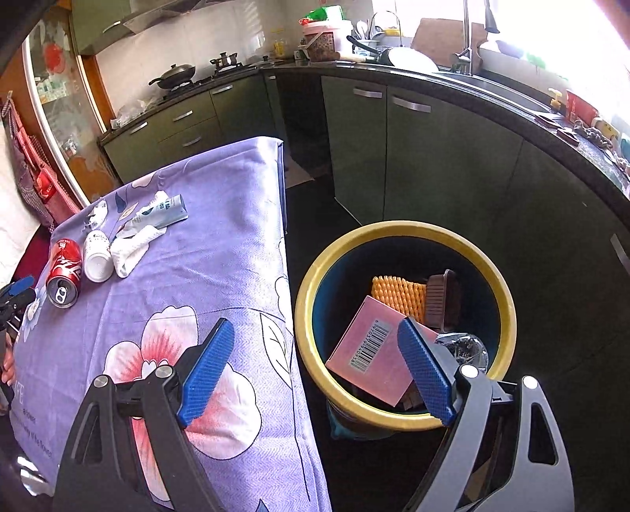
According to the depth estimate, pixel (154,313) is 7.5 in from the camera.
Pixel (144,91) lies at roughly 49.8 in from the camera.
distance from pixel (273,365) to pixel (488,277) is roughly 9.6 in
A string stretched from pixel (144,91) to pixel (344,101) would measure 71.6 in.
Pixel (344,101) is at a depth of 29.0 in.
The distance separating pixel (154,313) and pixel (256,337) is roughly 4.3 in.
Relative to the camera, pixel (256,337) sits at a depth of 6.8 in.
